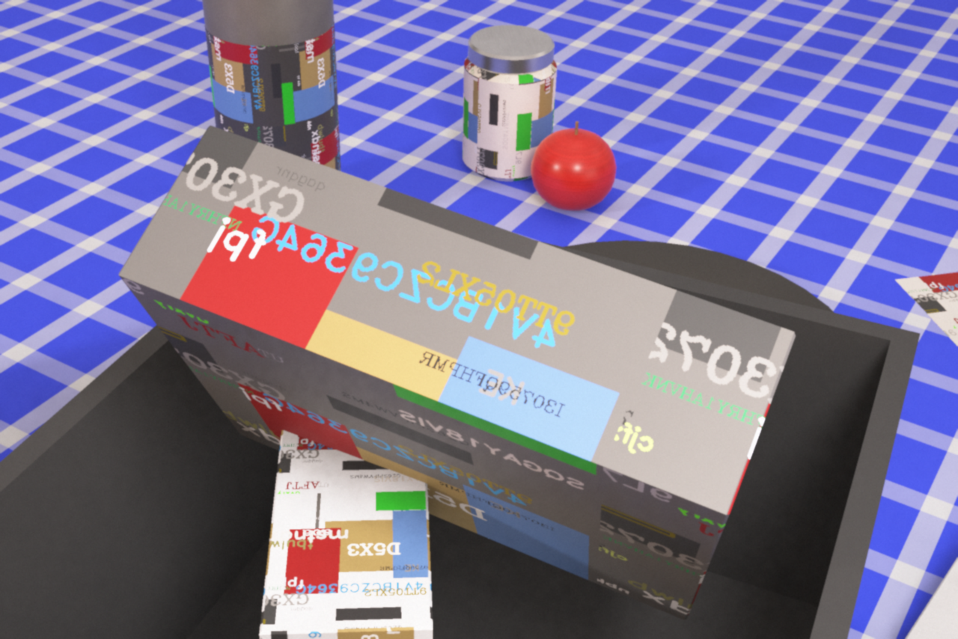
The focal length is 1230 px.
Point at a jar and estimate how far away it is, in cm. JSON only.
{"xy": [507, 99], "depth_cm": 94.4}
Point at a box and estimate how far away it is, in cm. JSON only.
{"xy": [463, 362], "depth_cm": 37.4}
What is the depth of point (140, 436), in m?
0.515
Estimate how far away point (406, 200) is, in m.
0.398
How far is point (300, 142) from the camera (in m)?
0.859
